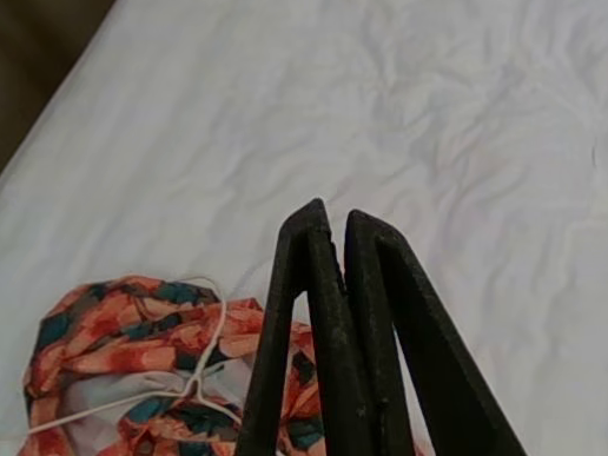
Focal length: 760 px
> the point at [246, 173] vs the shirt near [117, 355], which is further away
point at [246, 173]
